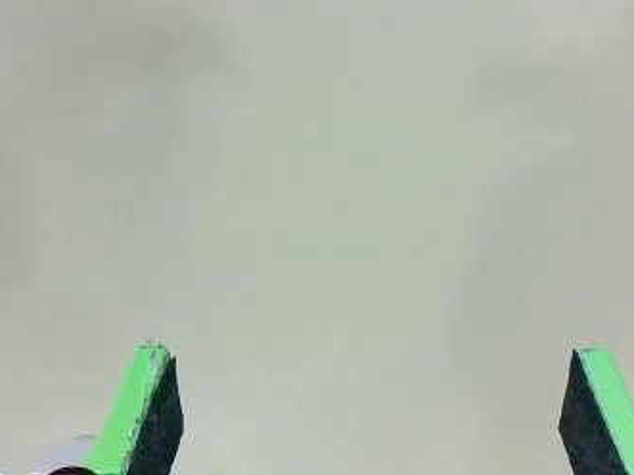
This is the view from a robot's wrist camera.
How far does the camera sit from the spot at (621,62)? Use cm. 38.8 cm
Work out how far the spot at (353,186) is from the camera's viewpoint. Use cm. 41.2 cm
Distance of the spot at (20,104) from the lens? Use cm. 43.6 cm
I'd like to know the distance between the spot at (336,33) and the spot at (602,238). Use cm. 20.4 cm
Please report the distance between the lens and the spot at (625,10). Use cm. 38.6 cm
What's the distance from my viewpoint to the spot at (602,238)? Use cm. 39.6 cm
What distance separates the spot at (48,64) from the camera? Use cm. 43.2 cm
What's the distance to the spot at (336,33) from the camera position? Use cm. 40.8 cm
